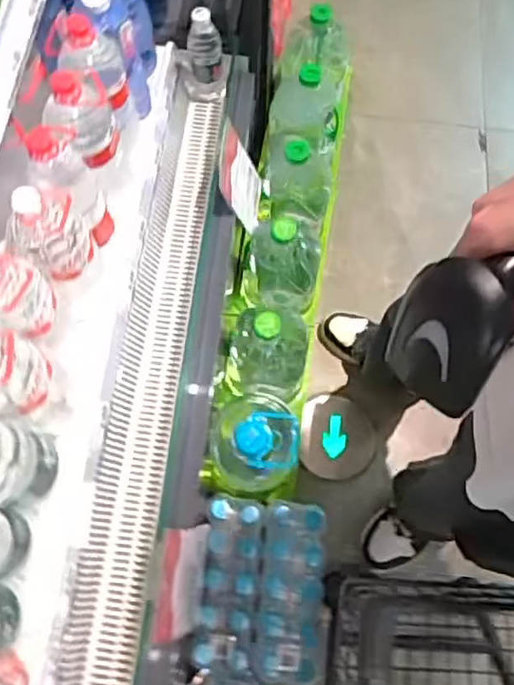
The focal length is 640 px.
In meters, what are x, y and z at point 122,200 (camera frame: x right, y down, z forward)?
(-0.236, -0.257, 1.100)

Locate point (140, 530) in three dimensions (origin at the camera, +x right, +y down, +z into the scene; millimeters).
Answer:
(-185, 289, 1075)

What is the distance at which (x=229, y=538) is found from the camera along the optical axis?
3.927ft

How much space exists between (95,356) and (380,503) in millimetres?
677

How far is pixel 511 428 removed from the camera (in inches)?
21.16

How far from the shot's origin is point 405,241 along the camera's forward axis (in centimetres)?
153.2

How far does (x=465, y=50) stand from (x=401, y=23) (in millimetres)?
208

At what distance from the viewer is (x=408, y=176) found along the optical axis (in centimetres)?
155.7

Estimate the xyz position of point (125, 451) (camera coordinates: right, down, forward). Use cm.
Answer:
(-21.5, 16.9, 108.4)

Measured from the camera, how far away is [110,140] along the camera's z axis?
93.0 centimetres

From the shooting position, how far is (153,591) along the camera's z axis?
3.057ft

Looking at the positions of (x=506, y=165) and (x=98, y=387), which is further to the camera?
(x=506, y=165)

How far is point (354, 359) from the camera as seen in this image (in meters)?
1.42

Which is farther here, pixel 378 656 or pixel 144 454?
pixel 144 454

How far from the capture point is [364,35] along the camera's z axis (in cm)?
174.0

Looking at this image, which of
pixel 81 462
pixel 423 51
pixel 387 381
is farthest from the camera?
pixel 423 51

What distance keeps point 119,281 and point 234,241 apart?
380 millimetres

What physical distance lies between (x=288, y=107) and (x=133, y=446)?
2.716 feet

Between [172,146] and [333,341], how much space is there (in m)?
0.56

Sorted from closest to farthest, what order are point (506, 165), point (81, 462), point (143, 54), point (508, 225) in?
point (508, 225), point (81, 462), point (143, 54), point (506, 165)

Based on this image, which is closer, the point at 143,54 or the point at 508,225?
the point at 508,225

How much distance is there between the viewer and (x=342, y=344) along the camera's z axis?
1.43 metres

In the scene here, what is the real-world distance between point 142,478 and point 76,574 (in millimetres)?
177
